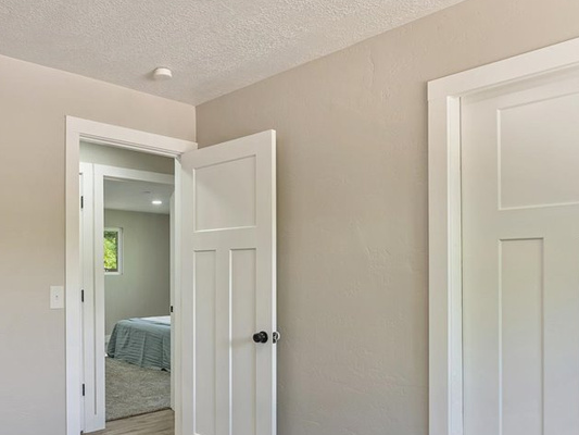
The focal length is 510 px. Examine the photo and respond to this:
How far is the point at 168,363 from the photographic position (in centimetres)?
570

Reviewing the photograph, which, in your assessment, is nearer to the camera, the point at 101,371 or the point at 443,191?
the point at 443,191

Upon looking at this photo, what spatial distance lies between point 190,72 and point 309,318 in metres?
1.46

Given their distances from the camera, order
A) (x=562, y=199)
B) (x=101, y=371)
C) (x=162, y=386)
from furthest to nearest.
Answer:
1. (x=162, y=386)
2. (x=101, y=371)
3. (x=562, y=199)

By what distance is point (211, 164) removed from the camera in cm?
309

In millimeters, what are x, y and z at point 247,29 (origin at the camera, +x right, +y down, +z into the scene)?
(-209, -830, 2405)

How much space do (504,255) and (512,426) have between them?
0.67m

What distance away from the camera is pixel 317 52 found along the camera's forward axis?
2.70 meters

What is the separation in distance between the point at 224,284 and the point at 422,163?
4.06 ft

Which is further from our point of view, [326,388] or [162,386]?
[162,386]

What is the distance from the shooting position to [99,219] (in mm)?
3973

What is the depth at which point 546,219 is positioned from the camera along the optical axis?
83.3 inches

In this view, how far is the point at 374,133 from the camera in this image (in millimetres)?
2541

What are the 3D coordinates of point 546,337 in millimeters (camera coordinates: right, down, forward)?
(925, 456, 2083)

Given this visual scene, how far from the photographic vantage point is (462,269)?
7.54ft

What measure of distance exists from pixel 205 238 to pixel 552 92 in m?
1.80

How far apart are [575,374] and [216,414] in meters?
1.78

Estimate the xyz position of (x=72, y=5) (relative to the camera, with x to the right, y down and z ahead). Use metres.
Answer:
(-0.89, -0.86, 2.06)

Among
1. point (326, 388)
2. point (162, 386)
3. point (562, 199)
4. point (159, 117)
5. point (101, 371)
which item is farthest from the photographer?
point (162, 386)

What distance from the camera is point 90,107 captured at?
2818 millimetres

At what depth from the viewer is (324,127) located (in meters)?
2.72

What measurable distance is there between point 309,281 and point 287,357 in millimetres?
437

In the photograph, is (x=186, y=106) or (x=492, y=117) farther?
(x=186, y=106)
